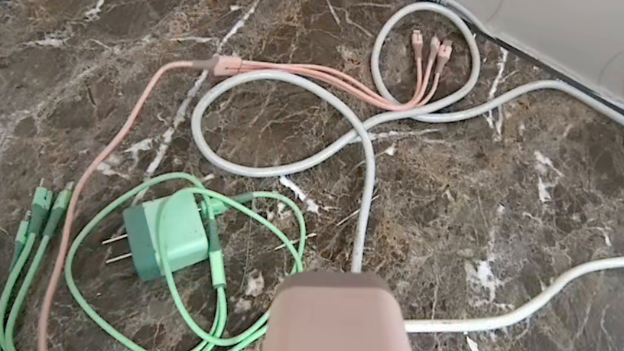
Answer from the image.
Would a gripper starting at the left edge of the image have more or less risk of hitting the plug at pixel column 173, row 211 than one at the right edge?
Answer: more
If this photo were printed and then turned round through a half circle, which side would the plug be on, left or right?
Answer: right
